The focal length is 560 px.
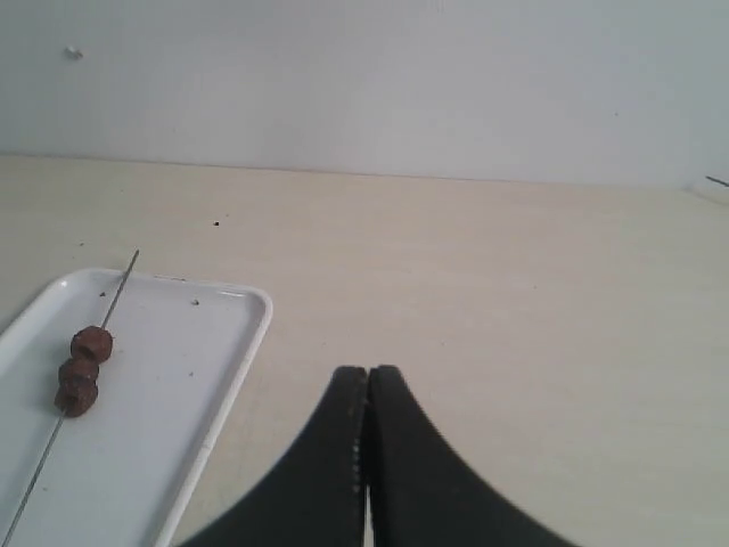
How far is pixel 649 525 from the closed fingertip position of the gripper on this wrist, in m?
0.28

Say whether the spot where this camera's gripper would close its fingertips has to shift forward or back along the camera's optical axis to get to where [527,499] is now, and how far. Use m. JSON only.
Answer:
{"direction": "forward", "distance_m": 0.210}

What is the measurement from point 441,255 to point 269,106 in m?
0.25

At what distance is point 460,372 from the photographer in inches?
15.88

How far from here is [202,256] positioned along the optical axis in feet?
1.69

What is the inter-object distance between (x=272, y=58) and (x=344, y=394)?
516 millimetres

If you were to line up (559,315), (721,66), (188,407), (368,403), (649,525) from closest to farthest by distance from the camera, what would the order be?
(368,403) < (649,525) < (188,407) < (559,315) < (721,66)

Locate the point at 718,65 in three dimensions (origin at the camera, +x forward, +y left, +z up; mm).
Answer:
(501, -315, 164)

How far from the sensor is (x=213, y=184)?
620mm

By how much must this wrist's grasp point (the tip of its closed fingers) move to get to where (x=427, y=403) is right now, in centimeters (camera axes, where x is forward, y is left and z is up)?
(26.3, -4.3, -7.0)

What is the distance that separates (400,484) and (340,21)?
514 mm

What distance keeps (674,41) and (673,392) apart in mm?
304

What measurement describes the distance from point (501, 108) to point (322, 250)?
227 millimetres

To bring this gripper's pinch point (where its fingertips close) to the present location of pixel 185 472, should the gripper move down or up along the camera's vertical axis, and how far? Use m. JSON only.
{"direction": "down", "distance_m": 0.101}

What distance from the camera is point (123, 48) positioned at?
57.9 cm

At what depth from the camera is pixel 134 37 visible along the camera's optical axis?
56.9cm

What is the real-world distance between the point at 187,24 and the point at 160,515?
439 mm

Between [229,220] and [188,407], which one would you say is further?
[229,220]

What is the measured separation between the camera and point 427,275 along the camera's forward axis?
0.49m

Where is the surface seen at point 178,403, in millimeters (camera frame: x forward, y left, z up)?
(384, 125, -104)

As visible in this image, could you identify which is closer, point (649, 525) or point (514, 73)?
point (649, 525)

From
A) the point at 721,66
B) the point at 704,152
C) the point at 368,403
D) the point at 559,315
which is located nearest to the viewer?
the point at 368,403

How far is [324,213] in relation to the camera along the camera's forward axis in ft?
1.87

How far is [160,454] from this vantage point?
1.165 feet

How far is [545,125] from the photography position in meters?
0.56

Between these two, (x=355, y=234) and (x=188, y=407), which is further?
(x=355, y=234)

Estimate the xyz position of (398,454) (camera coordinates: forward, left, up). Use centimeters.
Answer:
(8.2, -0.5, -2.9)
